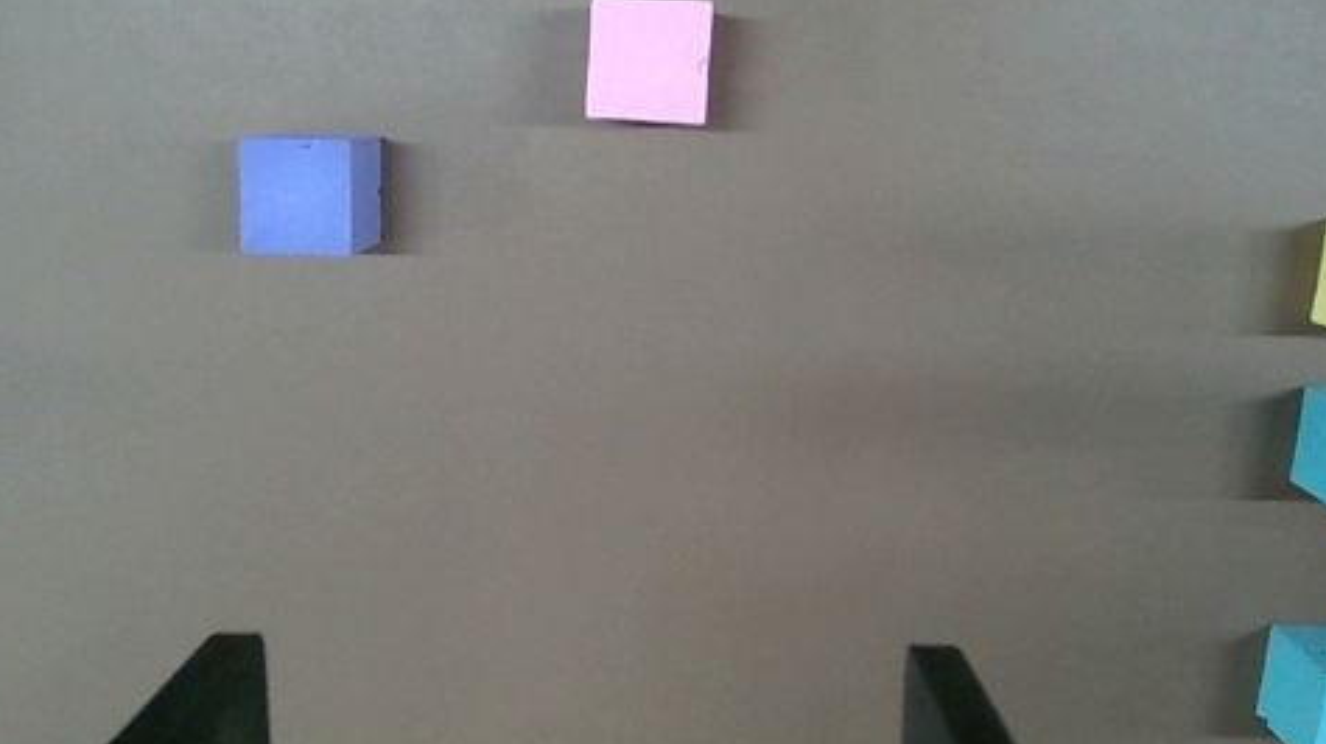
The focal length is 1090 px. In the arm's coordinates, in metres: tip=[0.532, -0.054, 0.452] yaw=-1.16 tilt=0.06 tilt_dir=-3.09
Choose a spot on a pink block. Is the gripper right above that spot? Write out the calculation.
Pink block: pixel (650, 43)
Spot straight below the gripper: (655, 281)
Gap right in the image ≈ 0.002 m
Gap up in the image ≈ 0.128 m
Image right, in the arm's axes = (cos(yaw), sin(yaw)) = (cos(-1.16), sin(-1.16)) = (0.399, -0.917)
Image up, in the arm's axes = (-sin(yaw), cos(yaw)) = (0.917, 0.399)
Move = gap right · image right + gap up · image up = 0.002 · (0.399, -0.917) + 0.128 · (0.917, 0.399) = (0.118, 0.049) m
Target = tip + move = (0.532, -0.054) + (0.118, 0.049) = (0.650, -0.005) m
Length of the move = √(0.118² + 0.049²) = 0.128 m
Lined up (within 0.02 m)? 0.128 ≥ 0.02, so no
